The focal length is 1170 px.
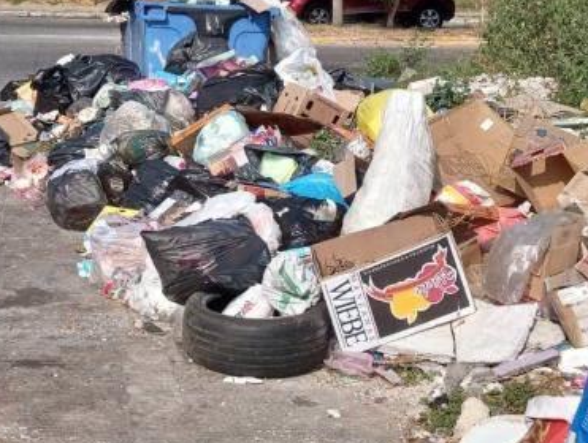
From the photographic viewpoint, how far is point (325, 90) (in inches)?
380

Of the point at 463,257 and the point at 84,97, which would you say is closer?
the point at 463,257

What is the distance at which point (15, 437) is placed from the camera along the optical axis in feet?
15.1

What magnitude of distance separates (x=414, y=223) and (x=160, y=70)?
5227mm

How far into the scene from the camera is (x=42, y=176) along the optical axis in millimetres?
8573

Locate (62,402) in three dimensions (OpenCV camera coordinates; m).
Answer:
(-0.95, 0.74, 4.95)

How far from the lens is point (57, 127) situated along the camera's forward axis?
32.5 ft

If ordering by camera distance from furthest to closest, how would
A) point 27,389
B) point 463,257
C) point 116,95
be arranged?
point 116,95
point 463,257
point 27,389

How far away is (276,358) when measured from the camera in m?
5.18

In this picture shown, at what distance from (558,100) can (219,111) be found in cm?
312

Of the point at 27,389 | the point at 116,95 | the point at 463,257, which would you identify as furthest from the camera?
the point at 116,95

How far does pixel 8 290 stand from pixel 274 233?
4.93 ft

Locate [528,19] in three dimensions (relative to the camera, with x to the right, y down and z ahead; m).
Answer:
(2.42, -2.08, 11.93)

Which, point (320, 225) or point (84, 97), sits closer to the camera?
point (320, 225)

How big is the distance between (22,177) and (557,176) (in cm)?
398

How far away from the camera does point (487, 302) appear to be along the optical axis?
5842 mm

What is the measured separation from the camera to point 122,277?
6.36 metres

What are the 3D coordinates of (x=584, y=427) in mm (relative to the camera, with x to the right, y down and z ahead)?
(857, 611, 3467)

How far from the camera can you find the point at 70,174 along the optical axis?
7673mm

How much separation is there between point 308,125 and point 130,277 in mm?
2553

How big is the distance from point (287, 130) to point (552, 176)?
7.54ft

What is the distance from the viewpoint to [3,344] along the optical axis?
561 cm

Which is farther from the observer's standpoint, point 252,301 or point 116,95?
point 116,95
